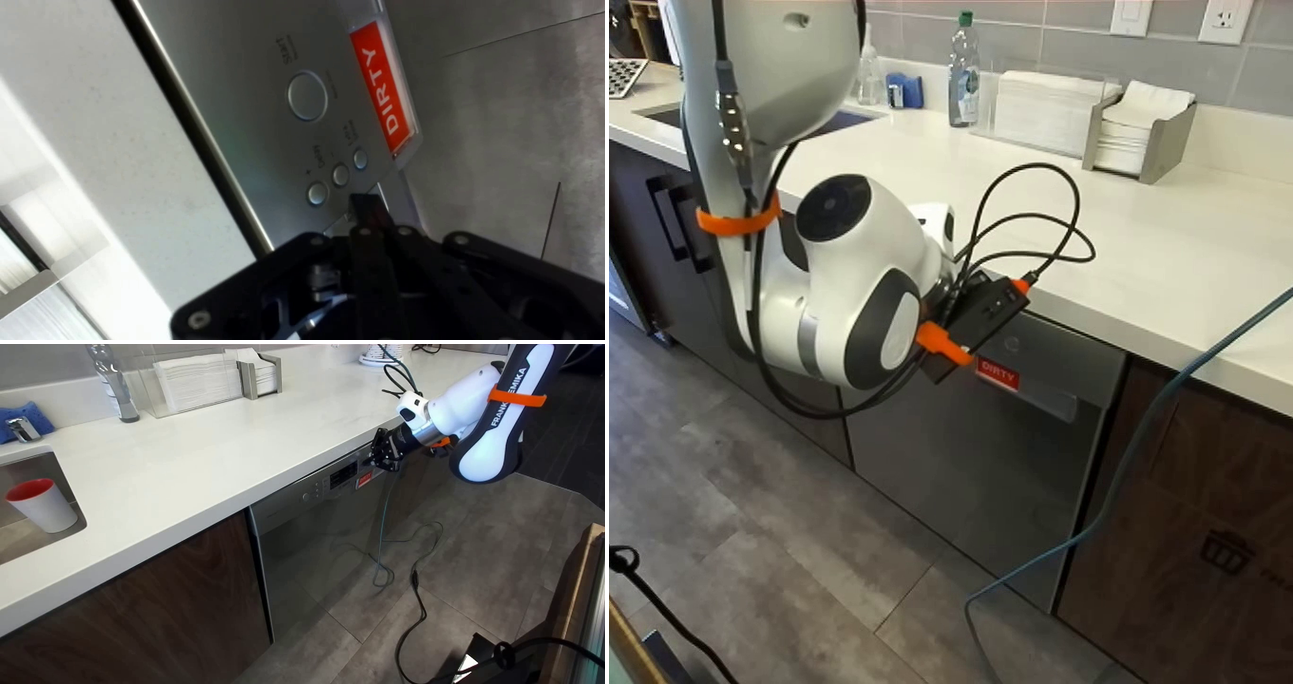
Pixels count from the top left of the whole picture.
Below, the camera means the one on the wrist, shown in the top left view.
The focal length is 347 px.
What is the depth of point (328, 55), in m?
0.163
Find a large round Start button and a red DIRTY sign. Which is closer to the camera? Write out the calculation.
Large round Start button: pixel (307, 96), depth ≈ 15.5 cm
Red DIRTY sign: pixel (382, 85), depth ≈ 21.0 cm
Depths: 15.5 < 21.0
Closer: large round Start button
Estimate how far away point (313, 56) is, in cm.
15.7
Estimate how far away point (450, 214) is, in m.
1.028
